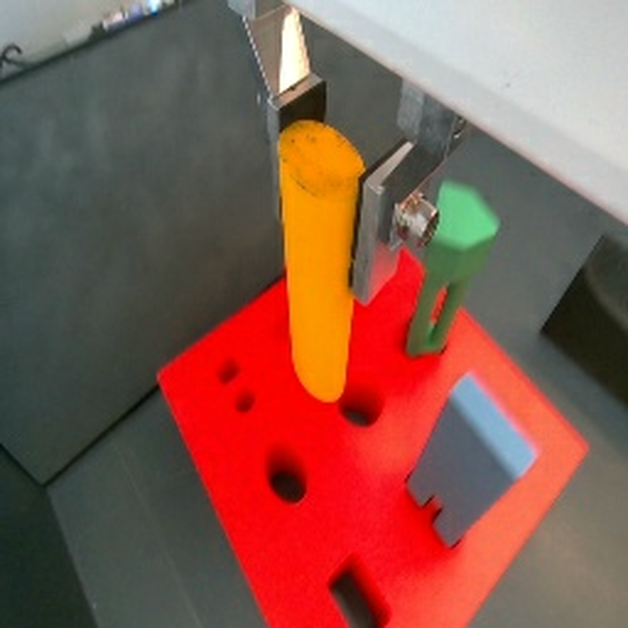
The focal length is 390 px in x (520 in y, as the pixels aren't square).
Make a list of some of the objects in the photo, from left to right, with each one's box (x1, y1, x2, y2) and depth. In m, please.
- red board with holes: [159, 260, 586, 628]; 0.259 m
- blue-gray plastic block: [407, 375, 537, 547]; 0.184 m
- green plastic peg: [407, 182, 498, 356]; 0.228 m
- black block: [542, 236, 628, 405]; 0.336 m

